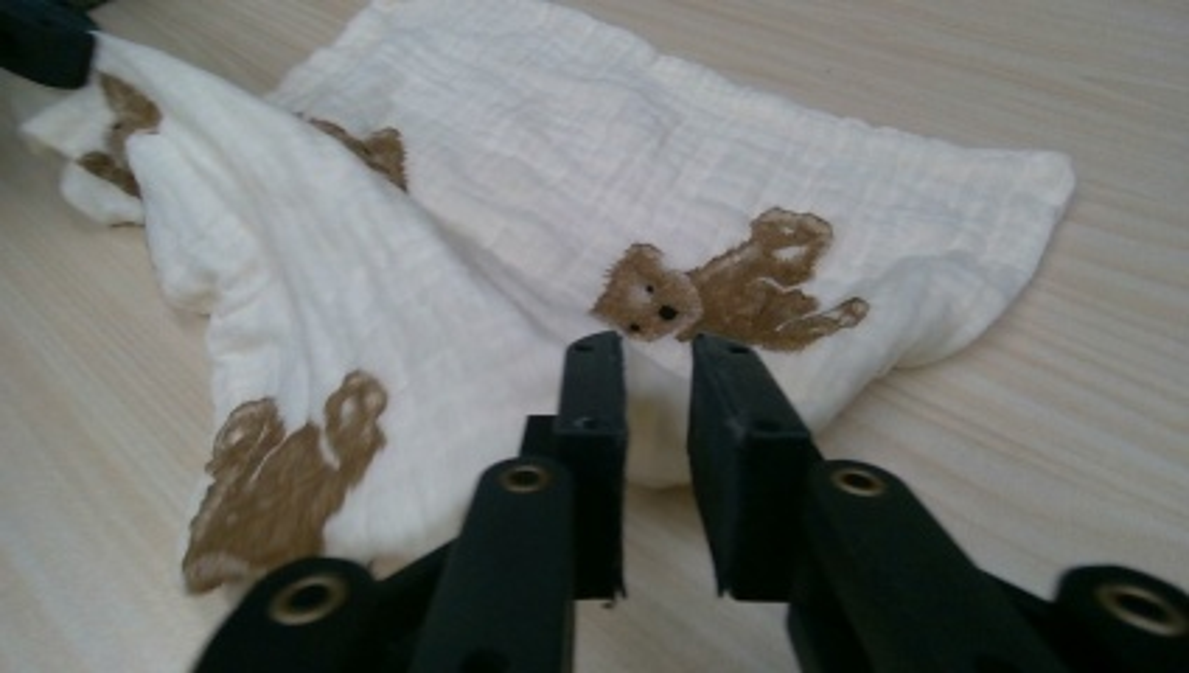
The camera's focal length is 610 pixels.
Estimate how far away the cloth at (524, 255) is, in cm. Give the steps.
Actual span ~ 27.9 cm
Edge pixels: (184, 308), (1068, 173)
Span in the image = sqrt((1068 - 184)**2 + (308 - 173)**2) = 894 px
Depth = focal length * actual span / span in the image = 610 * 27.9 / 894 = 19.0 cm
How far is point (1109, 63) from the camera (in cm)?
22.0
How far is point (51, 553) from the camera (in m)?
0.152
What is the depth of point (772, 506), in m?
0.074
